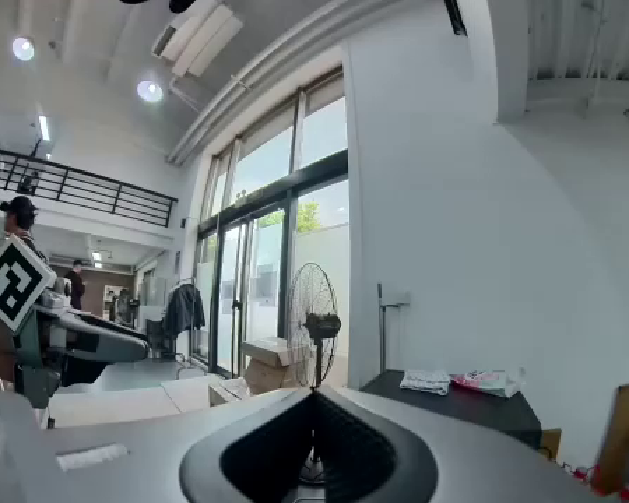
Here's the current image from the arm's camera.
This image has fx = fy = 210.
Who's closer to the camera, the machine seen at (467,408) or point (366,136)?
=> The machine seen at (467,408).
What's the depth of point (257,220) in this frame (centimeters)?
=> 280.1cm.
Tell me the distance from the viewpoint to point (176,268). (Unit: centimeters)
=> 359.1cm.
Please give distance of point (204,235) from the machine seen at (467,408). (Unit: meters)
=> 4.128m.
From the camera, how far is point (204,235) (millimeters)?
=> 3655mm.
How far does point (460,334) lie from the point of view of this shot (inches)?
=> 38.3in.
